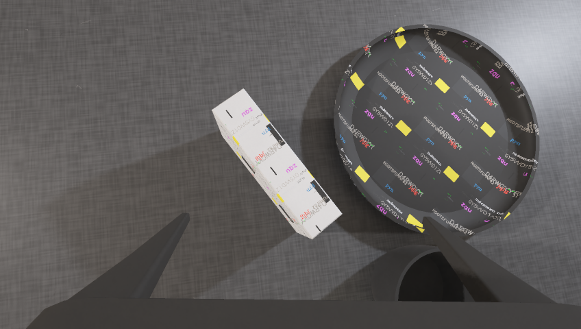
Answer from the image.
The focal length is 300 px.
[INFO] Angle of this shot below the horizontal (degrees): 78
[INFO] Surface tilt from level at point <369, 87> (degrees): 0
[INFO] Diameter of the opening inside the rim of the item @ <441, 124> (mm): 210
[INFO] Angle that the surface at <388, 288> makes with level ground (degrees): 89
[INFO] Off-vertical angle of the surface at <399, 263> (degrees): 1
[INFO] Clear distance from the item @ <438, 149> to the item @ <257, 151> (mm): 40
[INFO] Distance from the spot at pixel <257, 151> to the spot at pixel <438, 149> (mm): 201
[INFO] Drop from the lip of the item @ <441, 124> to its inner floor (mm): 15
